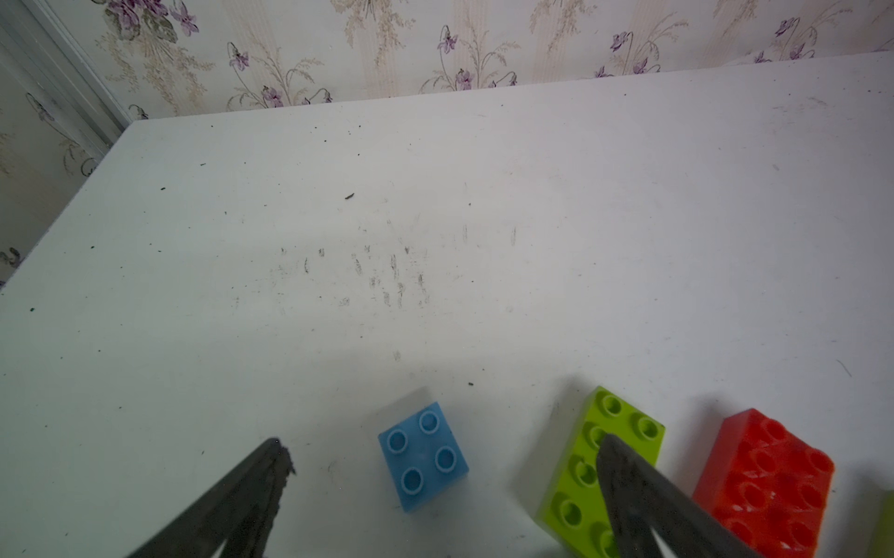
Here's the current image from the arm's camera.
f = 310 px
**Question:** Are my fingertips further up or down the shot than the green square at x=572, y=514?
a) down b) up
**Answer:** b)

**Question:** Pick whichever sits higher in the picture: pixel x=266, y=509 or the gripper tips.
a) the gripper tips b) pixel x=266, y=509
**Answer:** a)

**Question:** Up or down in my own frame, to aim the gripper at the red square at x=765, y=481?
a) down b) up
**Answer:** a)

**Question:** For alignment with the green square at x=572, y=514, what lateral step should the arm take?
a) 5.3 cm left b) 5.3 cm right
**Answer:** b)

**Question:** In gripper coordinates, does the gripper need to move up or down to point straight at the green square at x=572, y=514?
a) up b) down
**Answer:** b)

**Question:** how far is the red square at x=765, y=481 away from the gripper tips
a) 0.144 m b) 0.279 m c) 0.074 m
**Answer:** a)

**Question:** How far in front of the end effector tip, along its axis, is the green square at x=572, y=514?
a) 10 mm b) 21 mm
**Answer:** a)

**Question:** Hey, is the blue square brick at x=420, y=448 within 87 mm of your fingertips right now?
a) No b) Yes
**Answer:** b)

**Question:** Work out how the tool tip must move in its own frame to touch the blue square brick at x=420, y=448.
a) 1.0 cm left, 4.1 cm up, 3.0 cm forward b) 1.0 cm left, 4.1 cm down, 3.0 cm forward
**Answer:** b)

